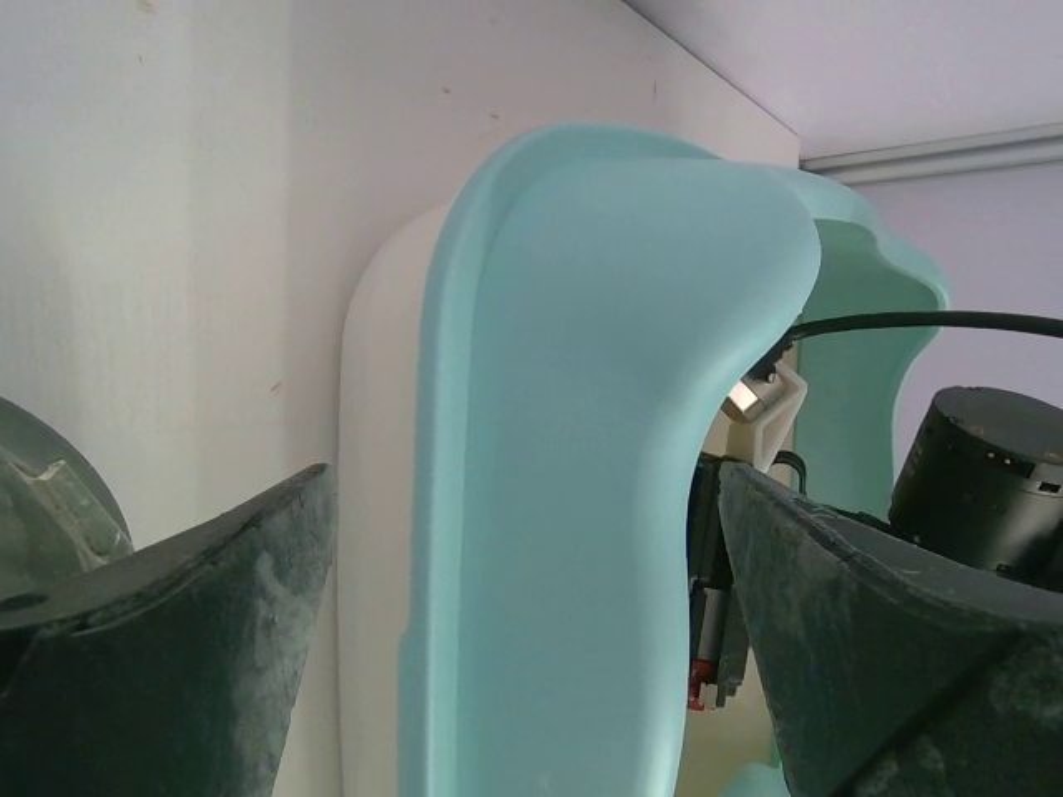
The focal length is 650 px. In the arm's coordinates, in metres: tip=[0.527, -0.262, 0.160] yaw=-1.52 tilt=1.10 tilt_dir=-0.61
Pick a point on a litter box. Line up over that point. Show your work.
Litter box: pixel (565, 415)
Going straight down, the gripper lands at: (238, 429)
Gap right in the image: about 0.034 m
Gap up in the image: about 0.010 m
Image right, in the arm's axes = (cos(yaw), sin(yaw)) = (cos(-1.52), sin(-1.52)) = (0.051, -0.999)
Image up, in the arm's axes = (-sin(yaw), cos(yaw)) = (0.999, 0.051)
Move = gap right * image right + gap up * image up = 0.034 * (0.051, -0.999) + 0.010 * (0.999, 0.051) = (0.012, -0.033) m
Goal = tip + move = (0.527, -0.262) + (0.012, -0.033) = (0.539, -0.295) m
Distance to move = sqrt(0.012^2 + (-0.033)^2) = 0.035 m
Lined up before moving (within 0.02 m)? 0.035 >= 0.02, so no
